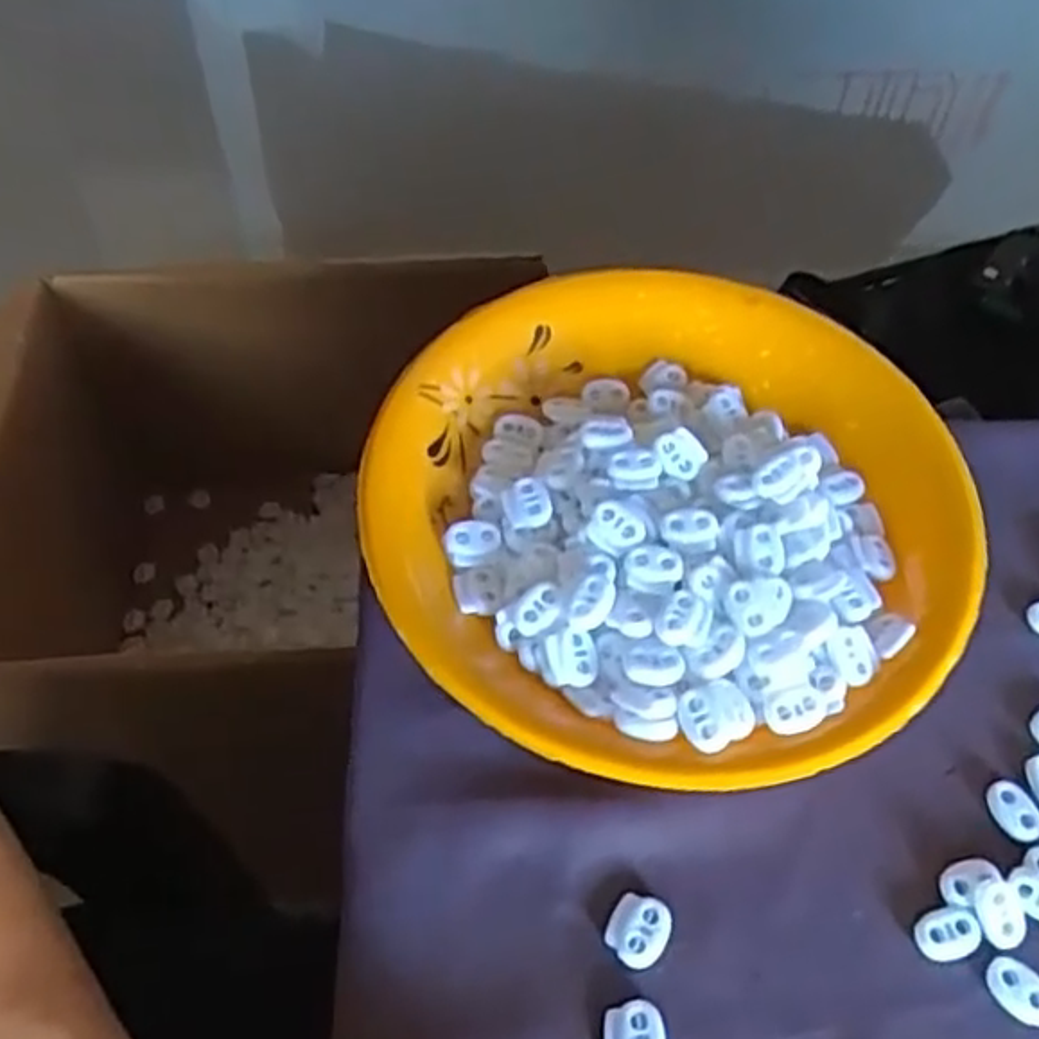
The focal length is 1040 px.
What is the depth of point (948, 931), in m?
0.351
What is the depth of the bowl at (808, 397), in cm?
42.9
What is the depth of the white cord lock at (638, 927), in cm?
34.9
